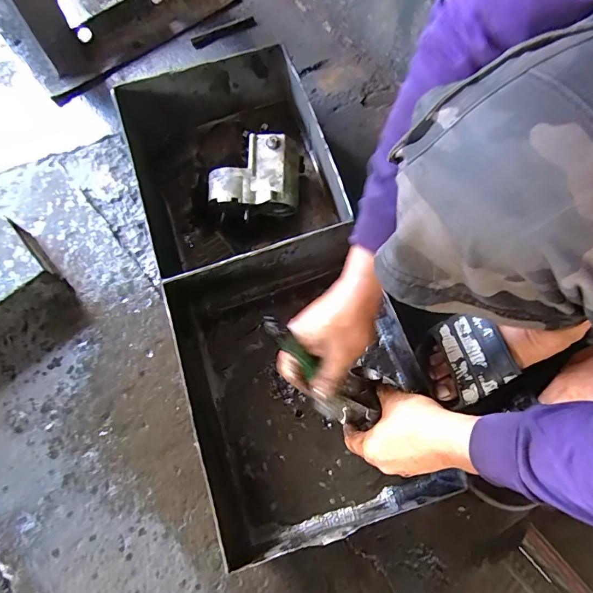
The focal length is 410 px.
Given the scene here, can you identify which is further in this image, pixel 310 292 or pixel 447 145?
pixel 310 292

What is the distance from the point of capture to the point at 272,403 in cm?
58.6

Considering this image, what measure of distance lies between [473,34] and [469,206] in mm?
173

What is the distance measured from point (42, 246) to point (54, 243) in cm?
1.8

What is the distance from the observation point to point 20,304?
0.634 metres

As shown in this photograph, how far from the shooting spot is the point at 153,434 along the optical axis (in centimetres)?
59.3

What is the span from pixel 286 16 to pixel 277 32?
1.66 inches

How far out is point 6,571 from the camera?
0.552 meters

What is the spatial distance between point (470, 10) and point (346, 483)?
0.522 m

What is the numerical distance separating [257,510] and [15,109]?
825 millimetres

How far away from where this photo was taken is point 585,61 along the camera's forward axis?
0.196 meters

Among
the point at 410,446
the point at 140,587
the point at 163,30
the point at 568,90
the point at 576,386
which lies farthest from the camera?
the point at 163,30

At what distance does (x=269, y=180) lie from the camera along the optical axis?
61.8 centimetres

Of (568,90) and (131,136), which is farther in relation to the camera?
(131,136)

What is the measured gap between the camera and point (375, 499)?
1.734ft

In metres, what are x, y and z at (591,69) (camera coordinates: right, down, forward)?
(0.142, -0.109, 0.193)

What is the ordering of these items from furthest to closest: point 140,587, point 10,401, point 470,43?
point 10,401 → point 140,587 → point 470,43

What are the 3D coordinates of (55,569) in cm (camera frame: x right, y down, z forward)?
(-31.2, 35.6, 54.9)

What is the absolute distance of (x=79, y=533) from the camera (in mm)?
557

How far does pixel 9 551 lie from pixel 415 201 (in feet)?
2.216

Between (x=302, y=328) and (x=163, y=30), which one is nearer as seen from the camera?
(x=302, y=328)

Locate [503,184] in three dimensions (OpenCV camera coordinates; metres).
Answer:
(0.100, -0.054, 0.194)

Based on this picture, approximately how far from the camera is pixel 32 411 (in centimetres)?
61.8
